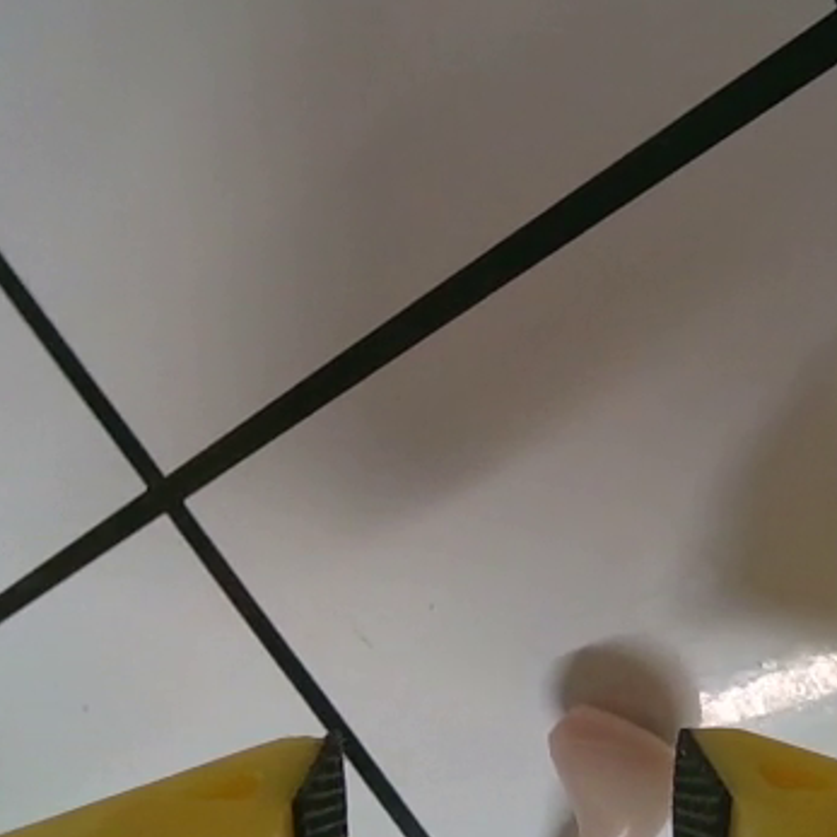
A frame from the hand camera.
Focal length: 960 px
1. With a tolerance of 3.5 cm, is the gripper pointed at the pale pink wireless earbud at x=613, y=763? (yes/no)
yes
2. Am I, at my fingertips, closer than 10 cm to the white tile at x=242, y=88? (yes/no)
yes
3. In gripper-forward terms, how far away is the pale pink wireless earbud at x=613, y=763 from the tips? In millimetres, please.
That'd be 16 mm.
